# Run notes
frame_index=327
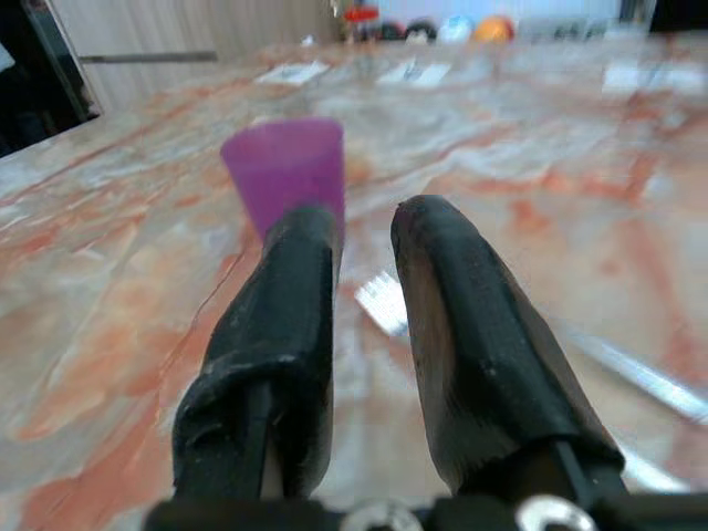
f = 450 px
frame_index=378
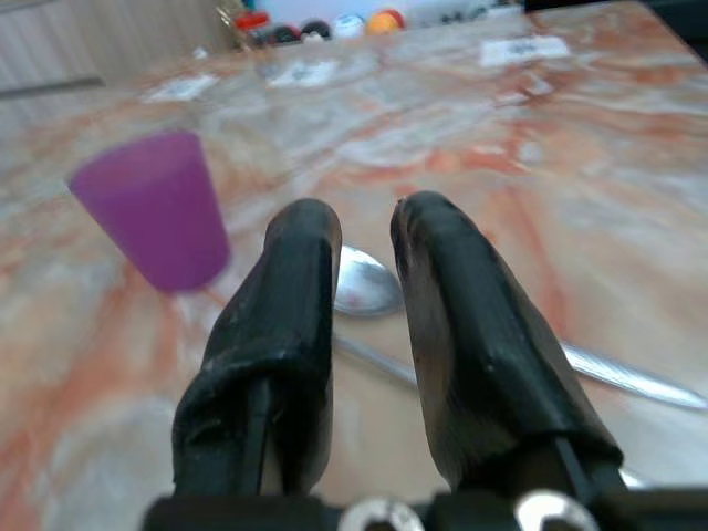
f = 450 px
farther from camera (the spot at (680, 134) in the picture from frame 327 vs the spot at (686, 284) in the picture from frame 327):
spot at (680, 134) in the picture from frame 327
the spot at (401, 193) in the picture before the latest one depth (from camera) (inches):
14.5
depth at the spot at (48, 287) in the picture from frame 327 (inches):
12.7
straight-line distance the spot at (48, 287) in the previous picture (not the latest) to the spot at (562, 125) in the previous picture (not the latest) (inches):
18.8
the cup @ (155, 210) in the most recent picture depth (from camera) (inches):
9.3
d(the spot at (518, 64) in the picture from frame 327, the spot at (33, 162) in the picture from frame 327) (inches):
26.1
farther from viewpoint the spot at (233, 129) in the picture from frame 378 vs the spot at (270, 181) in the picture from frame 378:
spot at (233, 129) in the picture from frame 378
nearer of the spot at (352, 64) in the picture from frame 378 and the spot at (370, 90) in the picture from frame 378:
spot at (370, 90) in the picture from frame 378
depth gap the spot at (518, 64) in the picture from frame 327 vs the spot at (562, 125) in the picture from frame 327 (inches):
7.6
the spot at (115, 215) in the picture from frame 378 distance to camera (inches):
9.2
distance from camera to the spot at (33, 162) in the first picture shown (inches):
21.7
